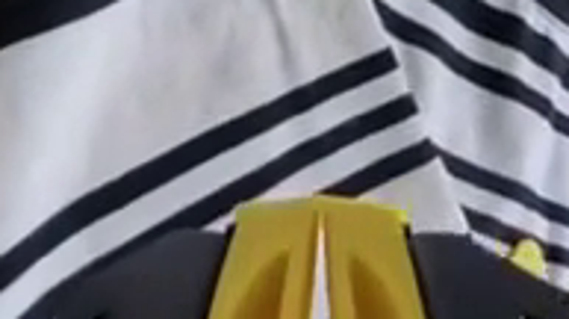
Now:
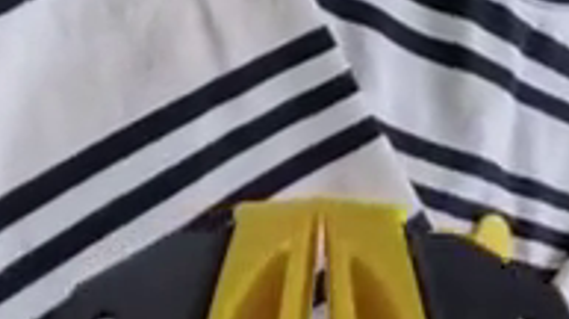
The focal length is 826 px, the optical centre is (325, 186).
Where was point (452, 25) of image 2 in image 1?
[501, 53]
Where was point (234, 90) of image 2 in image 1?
[302, 105]
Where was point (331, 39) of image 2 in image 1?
[393, 61]
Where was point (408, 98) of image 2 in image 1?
[458, 123]
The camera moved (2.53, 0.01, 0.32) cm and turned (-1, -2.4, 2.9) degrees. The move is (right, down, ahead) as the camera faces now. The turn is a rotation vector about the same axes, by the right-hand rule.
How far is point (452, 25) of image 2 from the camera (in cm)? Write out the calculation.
Match in image 1: (501, 53)
Lens distortion: small
Without the rotation = (501, 53) rotated by (1, 2.4, -2.9) degrees = (531, 27)
Parallax in x = 531 - 452 = 79 px
Pixels from centre = 531 - 325 = 206 px
Depth = (focal length × move right - pixels from centre × move ahead) / parallax = (826 × 2.53 - 206 × 0.32) / 79 = (2089.78 - 65.92) / 79 = 2023.86 / 79 = 25.6 cm
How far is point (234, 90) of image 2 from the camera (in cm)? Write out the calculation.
Match in image 1: (302, 105)
Lens distortion: small
Without the rotation = (302, 105) rotated by (1, 2.4, -2.9) degrees = (332, 91)
Parallax in x = 332 - 234 = 98 px
Pixels from centre = 332 - 325 = 7 px
Depth = (focal length × move right - pixels from centre × move ahead) / parallax = (826 × 2.53 - 7 × 0.32) / 98 = (2089.78 - 2.24) / 98 = 2087.54 / 98 = 21.3 cm
